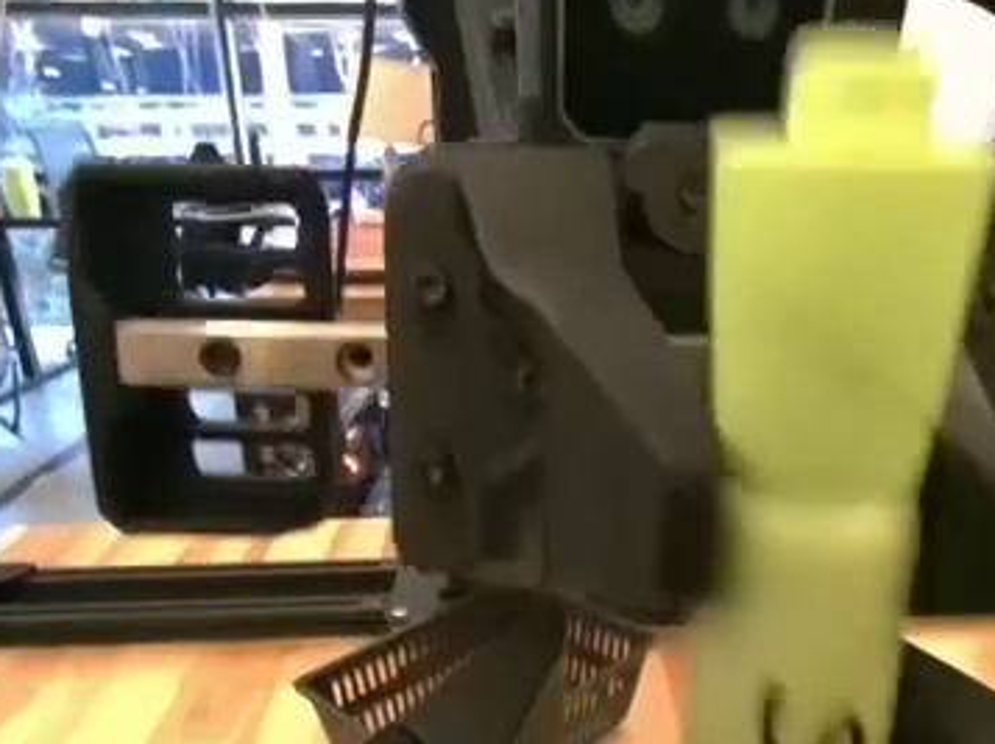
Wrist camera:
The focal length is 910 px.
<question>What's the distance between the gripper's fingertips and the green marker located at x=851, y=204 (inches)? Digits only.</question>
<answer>2.6</answer>
